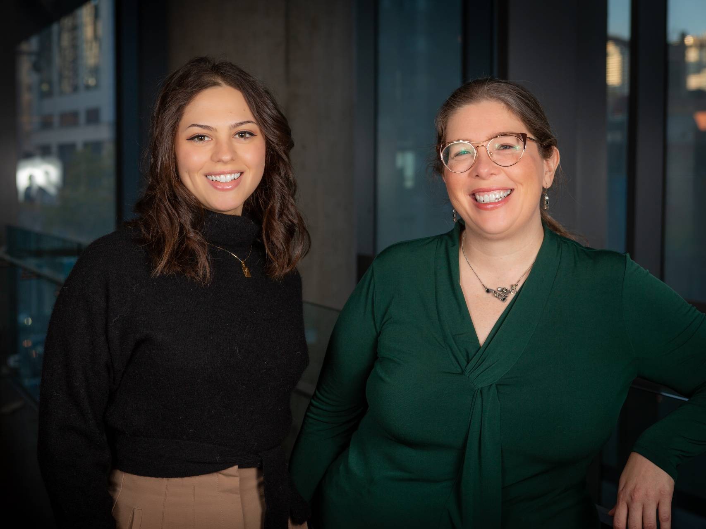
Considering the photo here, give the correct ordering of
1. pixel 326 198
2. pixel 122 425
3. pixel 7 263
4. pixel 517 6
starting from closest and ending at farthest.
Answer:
pixel 122 425 → pixel 517 6 → pixel 7 263 → pixel 326 198

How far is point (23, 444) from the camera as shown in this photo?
4156 millimetres

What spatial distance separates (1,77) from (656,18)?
390cm

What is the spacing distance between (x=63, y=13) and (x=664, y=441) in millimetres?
4477

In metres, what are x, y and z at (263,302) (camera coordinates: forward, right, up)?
(1.79, -0.24, -0.10)

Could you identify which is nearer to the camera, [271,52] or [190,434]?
[190,434]

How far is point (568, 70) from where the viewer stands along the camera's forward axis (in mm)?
3287

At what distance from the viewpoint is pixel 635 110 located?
3.48 meters

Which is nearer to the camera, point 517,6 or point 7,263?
point 517,6

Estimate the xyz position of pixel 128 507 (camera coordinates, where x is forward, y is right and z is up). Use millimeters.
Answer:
(1592, -526, -570)

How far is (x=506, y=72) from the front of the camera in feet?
10.3

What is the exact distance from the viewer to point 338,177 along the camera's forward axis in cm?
534

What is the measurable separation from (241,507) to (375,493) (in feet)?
1.12

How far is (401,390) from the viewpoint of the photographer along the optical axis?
1.70 metres

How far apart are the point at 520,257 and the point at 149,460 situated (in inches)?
41.5

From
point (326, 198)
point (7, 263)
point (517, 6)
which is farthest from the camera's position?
point (326, 198)

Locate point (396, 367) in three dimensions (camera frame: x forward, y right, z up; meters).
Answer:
(1.73, 0.11, -0.26)

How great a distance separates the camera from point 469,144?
177 cm

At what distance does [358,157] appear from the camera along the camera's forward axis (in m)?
5.33

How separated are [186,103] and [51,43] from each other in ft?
10.9

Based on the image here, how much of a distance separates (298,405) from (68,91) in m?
2.92

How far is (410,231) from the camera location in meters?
5.76

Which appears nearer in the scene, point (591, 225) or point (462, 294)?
point (462, 294)
